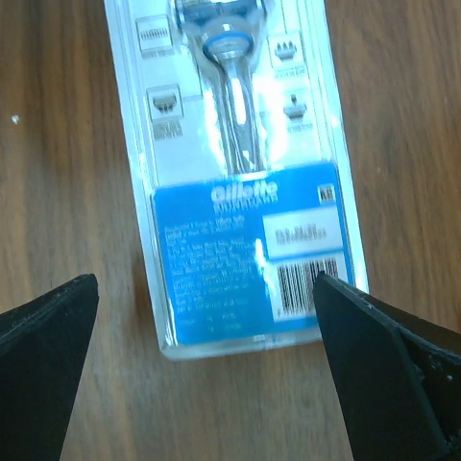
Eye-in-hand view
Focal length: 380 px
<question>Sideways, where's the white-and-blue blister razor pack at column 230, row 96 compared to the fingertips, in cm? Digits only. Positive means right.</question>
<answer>1</answer>
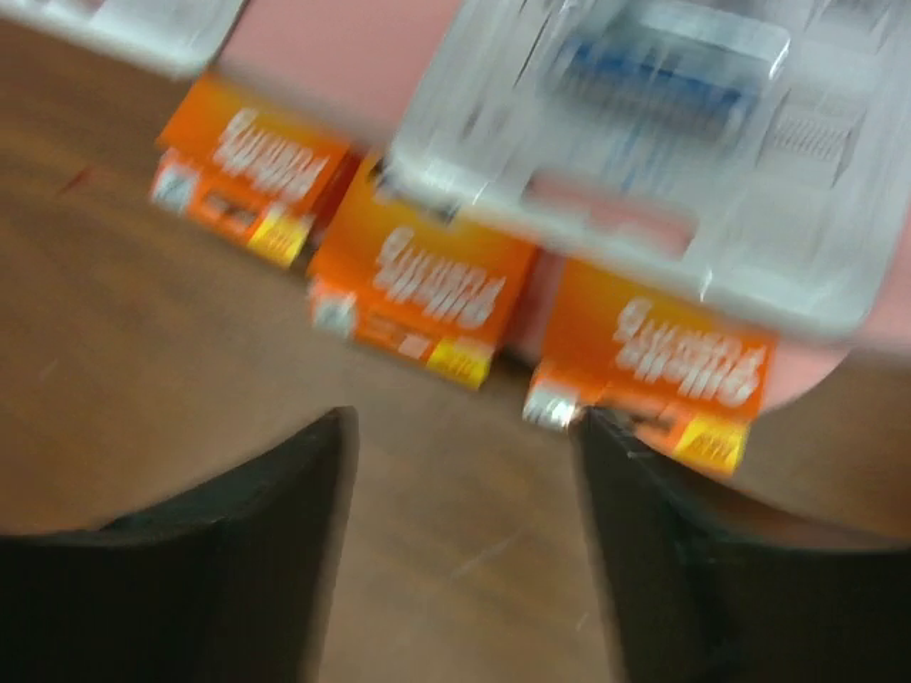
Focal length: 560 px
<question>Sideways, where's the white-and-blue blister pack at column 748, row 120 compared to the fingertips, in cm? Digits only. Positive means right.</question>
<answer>6</answer>
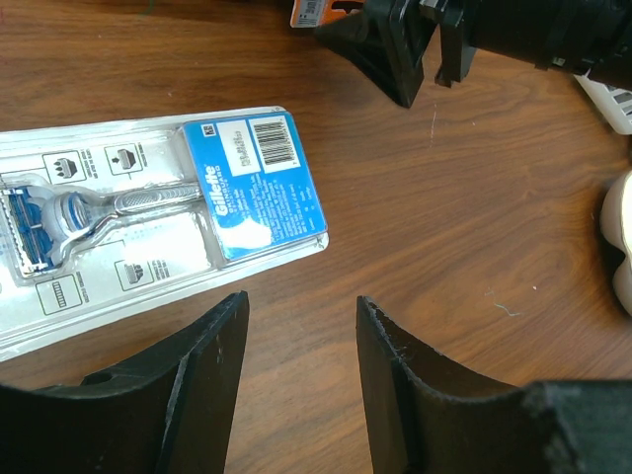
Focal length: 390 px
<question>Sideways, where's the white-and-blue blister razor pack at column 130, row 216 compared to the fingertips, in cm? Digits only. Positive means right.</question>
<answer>-9</answer>
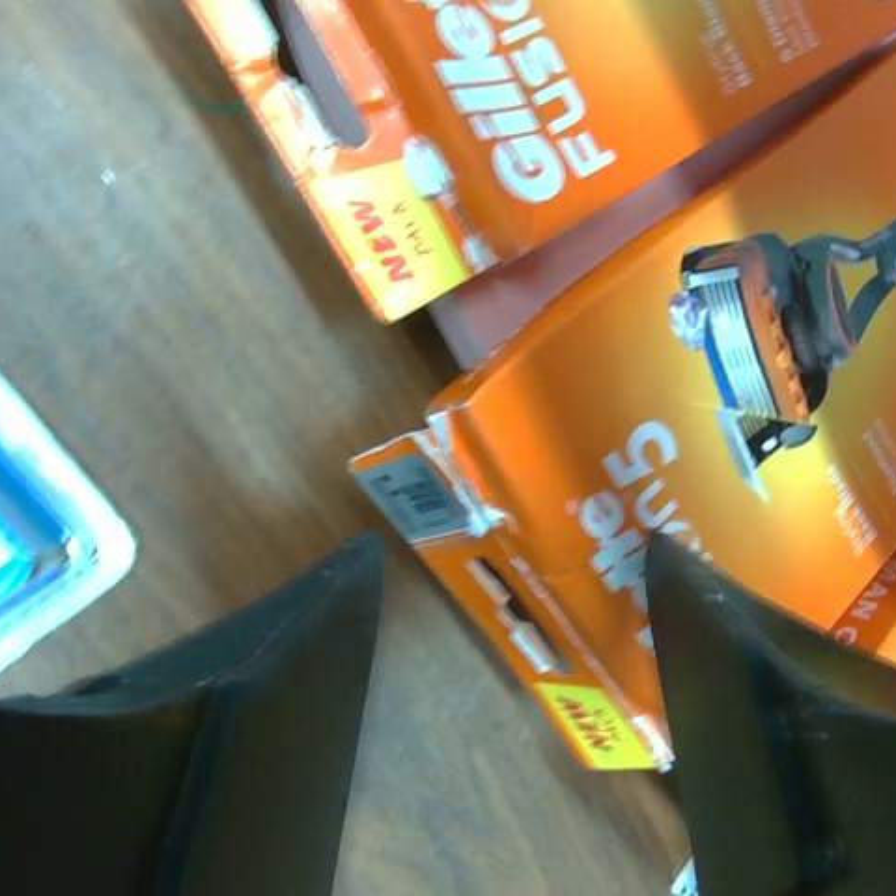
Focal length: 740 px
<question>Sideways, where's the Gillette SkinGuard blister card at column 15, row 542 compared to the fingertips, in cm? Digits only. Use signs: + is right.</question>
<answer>-9</answer>
